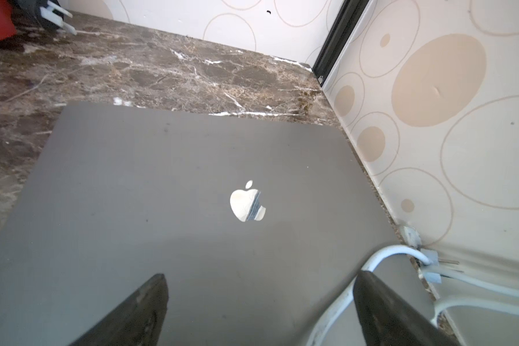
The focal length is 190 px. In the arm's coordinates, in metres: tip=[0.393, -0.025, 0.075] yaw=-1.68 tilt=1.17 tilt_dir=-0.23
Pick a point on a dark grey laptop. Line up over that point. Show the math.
Dark grey laptop: at (196, 185)
Going straight down, the gripper lands at: (243, 298)
Gap right in the image ≈ -0.048 m
Gap up in the image ≈ 0.076 m
Image right, in the arm's axes = (cos(yaw), sin(yaw)) = (cos(-1.68), sin(-1.68)) = (-0.109, -0.994)
Image up, in the arm's axes = (-sin(yaw), cos(yaw)) = (0.994, -0.109)
Move = gap right × image right + gap up × image up = -0.048 × (-0.109, -0.994) + 0.076 × (0.994, -0.109) = (0.081, 0.039) m
New position = tip + move = (0.393, -0.025) + (0.081, 0.039) = (0.474, 0.014) m
Length of the move = √(0.081² + 0.039²) = 0.090 m
Lined up before the move (within 0.02 m)? 0.090 ≥ 0.02, so no
